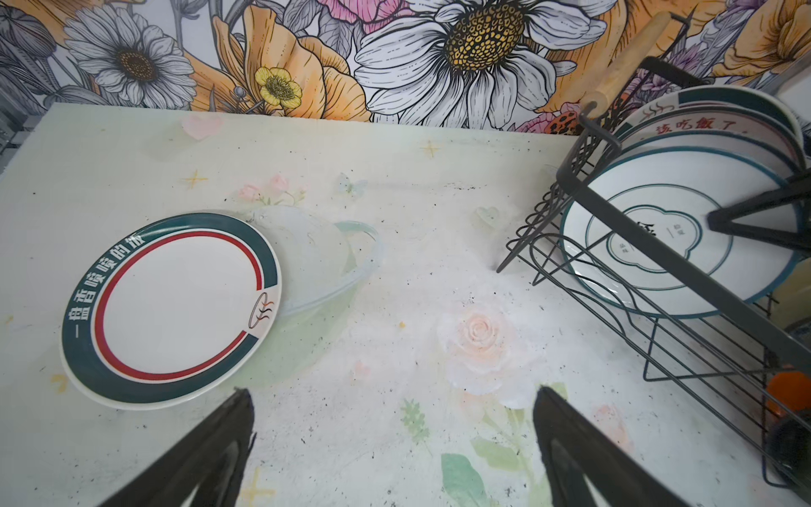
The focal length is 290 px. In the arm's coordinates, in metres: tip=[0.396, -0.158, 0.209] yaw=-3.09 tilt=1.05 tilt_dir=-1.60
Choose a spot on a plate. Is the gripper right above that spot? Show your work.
Plate: pixel (170, 314)
Spot straight below the gripper: (362, 431)
Gap right in the picture ≈ -0.190 m
Gap up in the picture ≈ 0.091 m
Picture right, in the arm's axes = (cos(yaw), sin(yaw)) = (cos(-3.09), sin(-3.09)) = (-0.999, -0.052)
Picture up, in the arm's axes = (-sin(yaw), cos(yaw)) = (0.052, -0.999)
Move = gap right × picture right + gap up × picture up = -0.190 × (-0.999, -0.052) + 0.091 × (0.052, -0.999) = (0.195, -0.081) m
New position = tip + move = (0.396, -0.158) + (0.195, -0.081) = (0.591, -0.239) m
Length of the move = √(0.195² + (-0.081)²) = 0.211 m
Lined up (within 0.02 m)? 0.211 ≥ 0.02, so no
